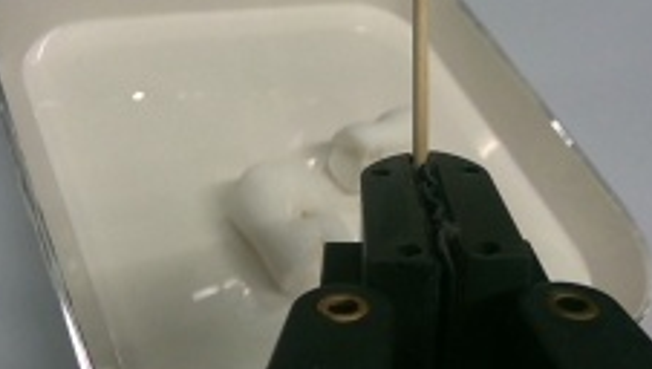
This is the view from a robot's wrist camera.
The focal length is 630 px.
Estimate how far from the lens the surface at (62, 240) is.
Answer: 13.7 cm
Locate any lumps and estimate the distance from the camera (centimetres). Write "none" for anything that's not in the picture.
Answer: (284, 220), 14.8 cm
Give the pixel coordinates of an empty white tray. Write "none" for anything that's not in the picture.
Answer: none
